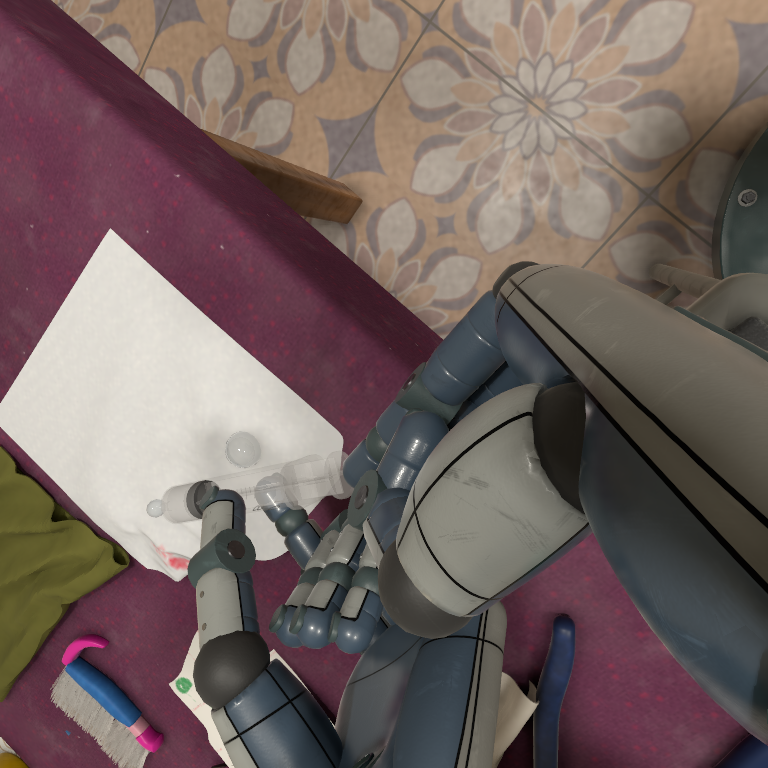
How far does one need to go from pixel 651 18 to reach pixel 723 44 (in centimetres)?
11.8

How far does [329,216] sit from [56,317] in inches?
26.49

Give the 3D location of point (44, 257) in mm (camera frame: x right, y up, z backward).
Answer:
(-212, 79, -310)

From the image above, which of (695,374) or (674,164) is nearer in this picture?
(695,374)

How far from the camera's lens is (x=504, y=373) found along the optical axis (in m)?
0.151

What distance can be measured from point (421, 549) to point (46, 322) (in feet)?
1.080

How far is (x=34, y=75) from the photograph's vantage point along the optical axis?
28.2 cm

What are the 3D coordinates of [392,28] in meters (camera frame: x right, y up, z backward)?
(0.016, 0.657, -0.918)

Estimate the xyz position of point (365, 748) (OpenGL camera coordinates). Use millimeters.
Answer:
(-5, -106, -145)

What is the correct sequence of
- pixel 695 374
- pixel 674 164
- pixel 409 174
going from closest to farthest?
pixel 695 374 → pixel 674 164 → pixel 409 174

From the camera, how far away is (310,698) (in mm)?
153

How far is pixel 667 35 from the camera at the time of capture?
797mm

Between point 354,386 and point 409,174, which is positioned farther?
point 409,174

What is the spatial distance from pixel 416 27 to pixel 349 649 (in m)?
1.056

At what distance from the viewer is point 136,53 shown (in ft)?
3.563

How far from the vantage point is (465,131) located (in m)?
0.920

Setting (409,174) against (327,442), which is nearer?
(327,442)

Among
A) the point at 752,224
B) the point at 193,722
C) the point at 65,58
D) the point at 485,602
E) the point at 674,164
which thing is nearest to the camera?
the point at 485,602

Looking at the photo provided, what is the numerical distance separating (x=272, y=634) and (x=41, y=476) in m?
0.202

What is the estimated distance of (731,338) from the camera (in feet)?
0.259

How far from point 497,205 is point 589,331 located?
3.032ft

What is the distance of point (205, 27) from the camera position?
3.365ft

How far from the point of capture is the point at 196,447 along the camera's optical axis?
304mm
